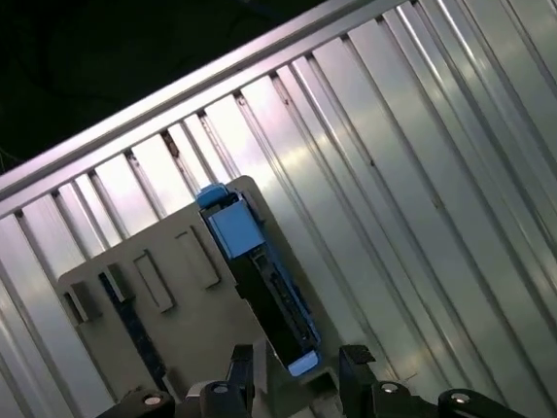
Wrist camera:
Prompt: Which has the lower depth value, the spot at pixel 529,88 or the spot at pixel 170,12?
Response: The spot at pixel 529,88 is nearer.

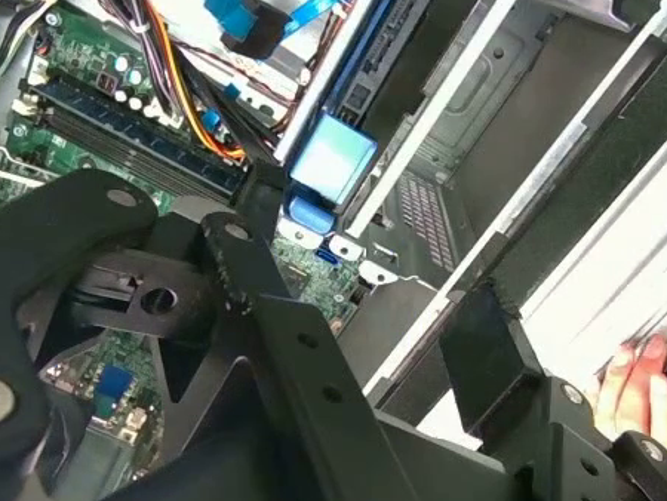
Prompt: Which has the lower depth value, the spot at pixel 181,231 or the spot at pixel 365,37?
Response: The spot at pixel 181,231 is nearer.

